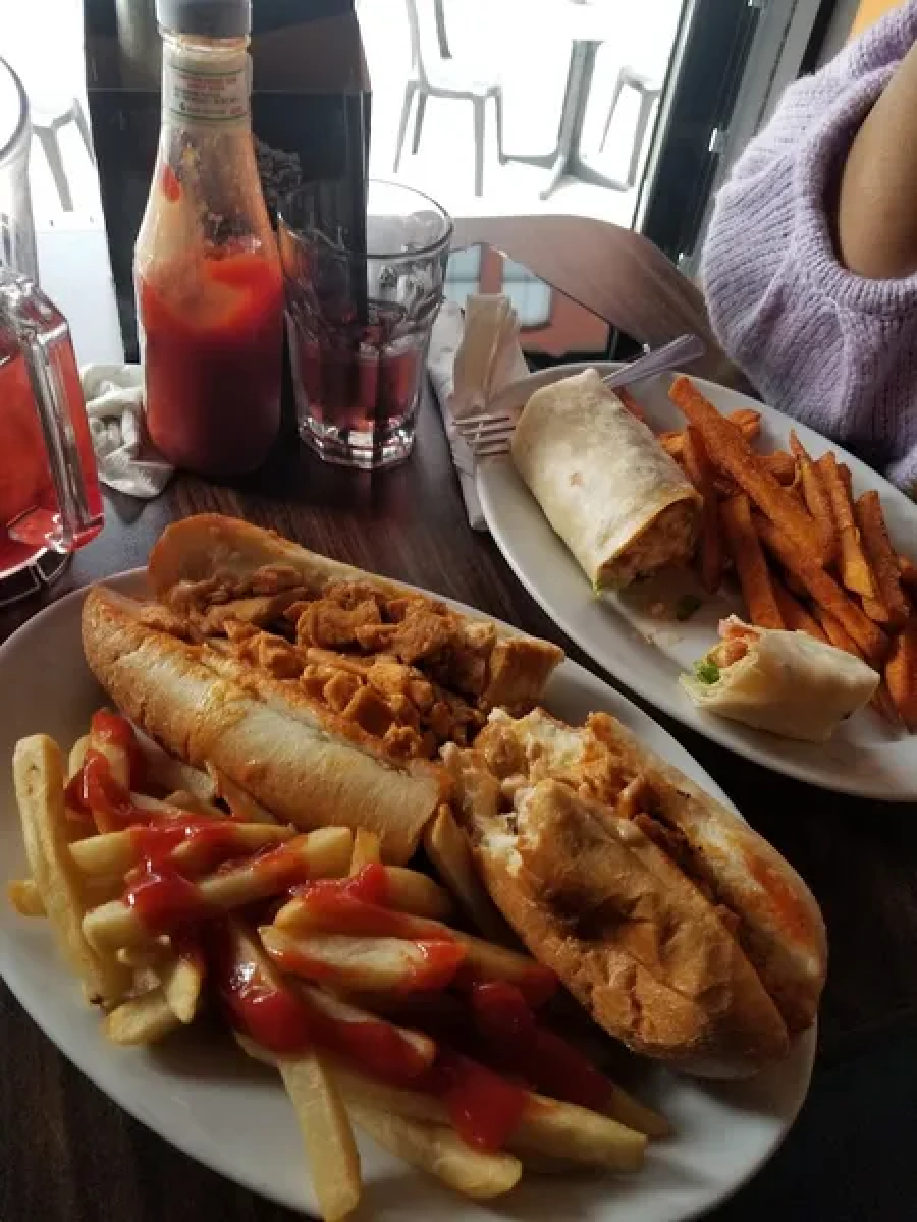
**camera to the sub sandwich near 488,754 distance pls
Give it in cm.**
58.4 cm

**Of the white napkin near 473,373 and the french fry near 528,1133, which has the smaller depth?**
The french fry

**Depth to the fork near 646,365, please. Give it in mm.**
788 mm

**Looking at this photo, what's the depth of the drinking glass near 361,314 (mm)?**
709 mm

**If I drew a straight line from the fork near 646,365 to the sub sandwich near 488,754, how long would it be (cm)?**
27.2 cm

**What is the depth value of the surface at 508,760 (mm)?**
584 mm

